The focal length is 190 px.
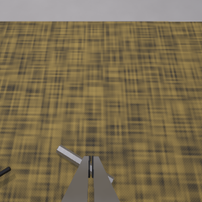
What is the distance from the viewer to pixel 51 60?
0.638 ft

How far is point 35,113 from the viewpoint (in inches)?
6.59

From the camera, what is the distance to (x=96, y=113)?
17.0cm

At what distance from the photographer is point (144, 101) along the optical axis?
0.178 m

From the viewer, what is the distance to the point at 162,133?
16.5 cm

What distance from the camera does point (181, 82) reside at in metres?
0.189

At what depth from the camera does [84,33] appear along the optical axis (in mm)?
213

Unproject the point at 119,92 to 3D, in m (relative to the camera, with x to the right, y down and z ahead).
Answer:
(0.017, -0.008, 0.181)

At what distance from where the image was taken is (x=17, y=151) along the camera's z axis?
0.498 ft

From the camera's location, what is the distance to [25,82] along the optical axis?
182mm
